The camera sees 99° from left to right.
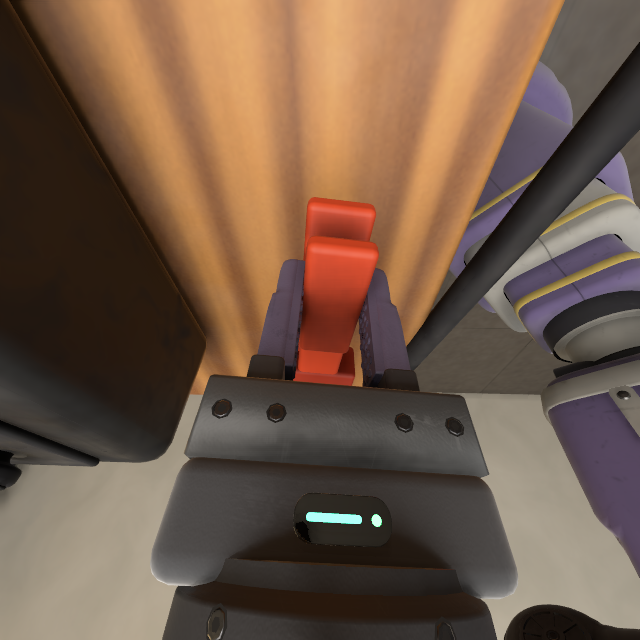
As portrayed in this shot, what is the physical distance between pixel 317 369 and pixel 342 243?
0.314ft

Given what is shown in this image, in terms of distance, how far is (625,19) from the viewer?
0.602 m

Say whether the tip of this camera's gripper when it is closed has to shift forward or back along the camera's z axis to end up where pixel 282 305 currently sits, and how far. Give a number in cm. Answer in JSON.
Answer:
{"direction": "back", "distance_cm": 2.8}

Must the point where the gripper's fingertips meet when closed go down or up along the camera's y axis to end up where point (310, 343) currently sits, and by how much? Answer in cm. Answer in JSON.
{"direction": "down", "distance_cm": 3.2}

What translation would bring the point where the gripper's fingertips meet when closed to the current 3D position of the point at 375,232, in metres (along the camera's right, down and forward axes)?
(0.034, -0.043, 0.066)

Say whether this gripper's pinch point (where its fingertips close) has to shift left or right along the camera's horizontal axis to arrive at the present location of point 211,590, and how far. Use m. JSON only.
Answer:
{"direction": "left", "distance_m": 0.024}

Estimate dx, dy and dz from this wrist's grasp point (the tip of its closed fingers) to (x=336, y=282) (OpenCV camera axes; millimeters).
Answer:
(0, 6, -26)

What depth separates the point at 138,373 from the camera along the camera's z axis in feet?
0.601

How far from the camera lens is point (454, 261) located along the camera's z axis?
19.53 inches

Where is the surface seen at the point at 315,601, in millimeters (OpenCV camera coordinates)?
(-1, 40, 38)

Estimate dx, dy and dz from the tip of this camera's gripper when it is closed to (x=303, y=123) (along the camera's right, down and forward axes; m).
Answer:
(-0.015, -0.086, 0.017)

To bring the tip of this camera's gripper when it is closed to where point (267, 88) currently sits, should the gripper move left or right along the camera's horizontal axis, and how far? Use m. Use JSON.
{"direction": "left", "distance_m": 0.032}

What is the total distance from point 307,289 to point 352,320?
26 millimetres

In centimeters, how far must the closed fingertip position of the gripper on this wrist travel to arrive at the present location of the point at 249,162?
9.5

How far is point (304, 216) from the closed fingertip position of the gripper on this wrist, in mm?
80

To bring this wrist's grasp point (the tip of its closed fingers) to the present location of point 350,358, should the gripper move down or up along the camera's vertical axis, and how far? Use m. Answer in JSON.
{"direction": "down", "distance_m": 0.047}

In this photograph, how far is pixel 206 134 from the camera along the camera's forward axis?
0.152m

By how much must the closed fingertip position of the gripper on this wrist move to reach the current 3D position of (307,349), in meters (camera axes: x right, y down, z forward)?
(-0.012, 0.036, 0.010)

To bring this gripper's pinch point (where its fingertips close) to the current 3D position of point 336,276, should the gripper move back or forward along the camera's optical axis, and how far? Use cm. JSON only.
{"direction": "back", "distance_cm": 2.8}

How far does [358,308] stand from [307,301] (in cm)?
2.2
